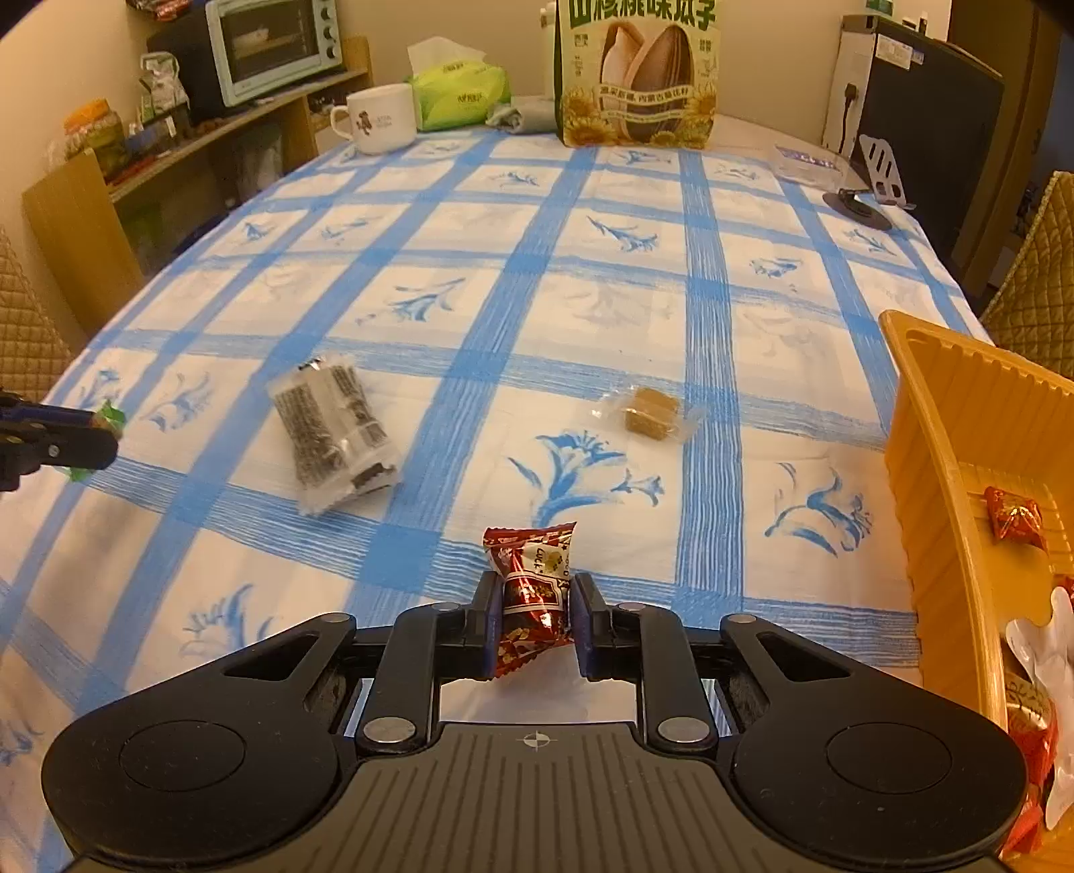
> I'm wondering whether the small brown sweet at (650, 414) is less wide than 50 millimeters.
Yes.
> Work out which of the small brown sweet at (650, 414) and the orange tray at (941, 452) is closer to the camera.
The orange tray.
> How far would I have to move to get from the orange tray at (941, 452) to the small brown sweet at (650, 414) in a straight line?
Around 127 millimeters.
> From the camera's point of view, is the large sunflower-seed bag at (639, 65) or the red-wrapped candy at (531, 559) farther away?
The large sunflower-seed bag.
